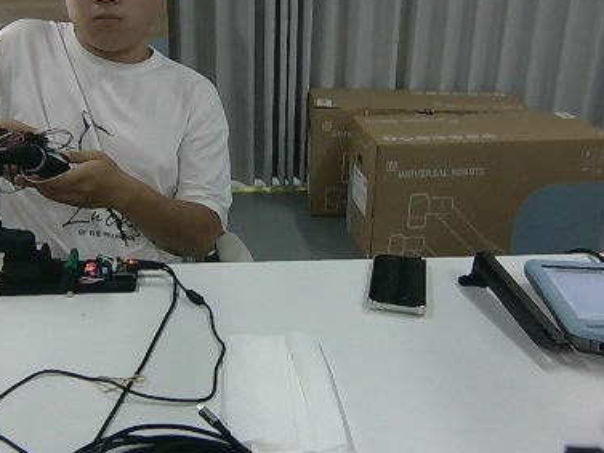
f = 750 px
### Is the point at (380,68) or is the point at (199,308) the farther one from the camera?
The point at (380,68).

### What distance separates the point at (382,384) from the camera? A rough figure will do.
87 centimetres.

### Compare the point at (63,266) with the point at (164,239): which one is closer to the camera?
The point at (63,266).

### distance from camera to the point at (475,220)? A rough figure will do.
279 centimetres.

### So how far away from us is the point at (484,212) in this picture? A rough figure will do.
279 centimetres.

